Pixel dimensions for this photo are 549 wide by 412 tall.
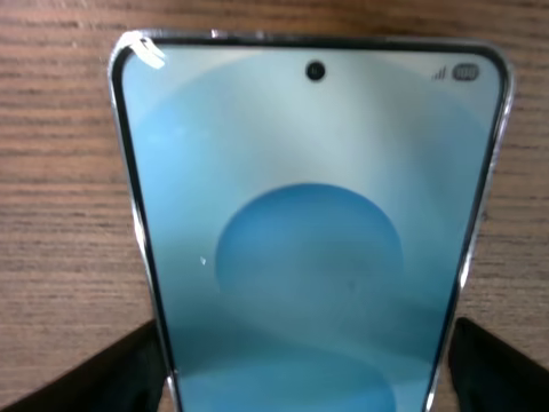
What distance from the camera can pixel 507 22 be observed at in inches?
2.67

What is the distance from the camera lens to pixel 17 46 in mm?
73

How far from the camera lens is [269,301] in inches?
3.34

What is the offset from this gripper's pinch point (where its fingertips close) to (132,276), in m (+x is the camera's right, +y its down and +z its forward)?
(-0.043, -0.017, 0.000)

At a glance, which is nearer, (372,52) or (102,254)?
(372,52)

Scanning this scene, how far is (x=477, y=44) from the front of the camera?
6.8 centimetres

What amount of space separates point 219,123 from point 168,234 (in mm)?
26

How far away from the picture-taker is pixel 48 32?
0.07 metres

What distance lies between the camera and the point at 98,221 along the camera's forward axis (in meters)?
0.09

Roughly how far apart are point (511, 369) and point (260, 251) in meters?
0.05

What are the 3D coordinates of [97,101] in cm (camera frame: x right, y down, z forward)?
(-3.5, -2.1, 7.7)

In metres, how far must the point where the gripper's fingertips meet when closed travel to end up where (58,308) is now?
0.06

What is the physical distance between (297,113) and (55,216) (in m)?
0.06

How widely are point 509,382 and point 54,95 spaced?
0.10 m

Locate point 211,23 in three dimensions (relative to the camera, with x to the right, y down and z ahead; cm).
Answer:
(-1.2, -3.4, 7.0)

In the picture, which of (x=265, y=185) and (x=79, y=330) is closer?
(x=265, y=185)

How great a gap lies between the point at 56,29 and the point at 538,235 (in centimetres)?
11.5

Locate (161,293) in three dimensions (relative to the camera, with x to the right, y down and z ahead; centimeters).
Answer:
(-2.5, 2.0, 8.5)

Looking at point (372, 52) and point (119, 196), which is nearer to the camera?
point (372, 52)

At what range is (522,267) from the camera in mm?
92

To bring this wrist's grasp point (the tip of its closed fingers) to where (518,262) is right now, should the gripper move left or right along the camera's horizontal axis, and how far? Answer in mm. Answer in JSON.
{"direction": "right", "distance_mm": 56}

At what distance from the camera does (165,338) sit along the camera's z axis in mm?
92

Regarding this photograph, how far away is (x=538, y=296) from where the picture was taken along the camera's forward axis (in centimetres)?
9.7

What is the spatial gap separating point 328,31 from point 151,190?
0.05 m
